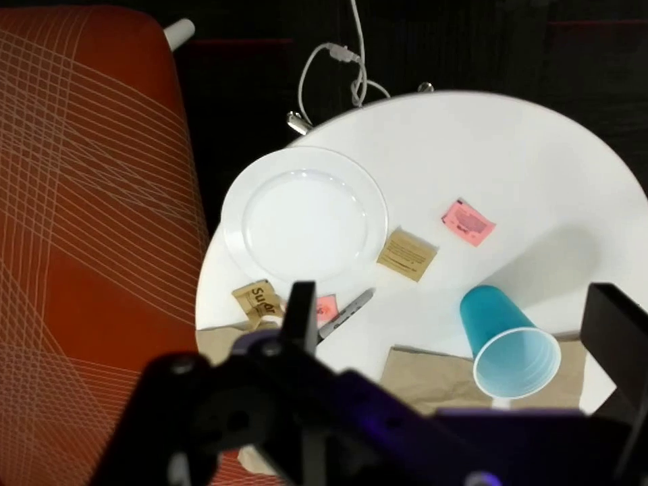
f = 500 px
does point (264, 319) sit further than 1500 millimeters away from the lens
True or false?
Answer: false
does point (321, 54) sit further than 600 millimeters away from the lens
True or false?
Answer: true
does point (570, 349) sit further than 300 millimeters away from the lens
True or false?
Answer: true
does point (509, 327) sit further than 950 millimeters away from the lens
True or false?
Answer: false
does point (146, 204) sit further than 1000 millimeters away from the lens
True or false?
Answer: false
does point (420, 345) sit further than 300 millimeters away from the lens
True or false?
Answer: true
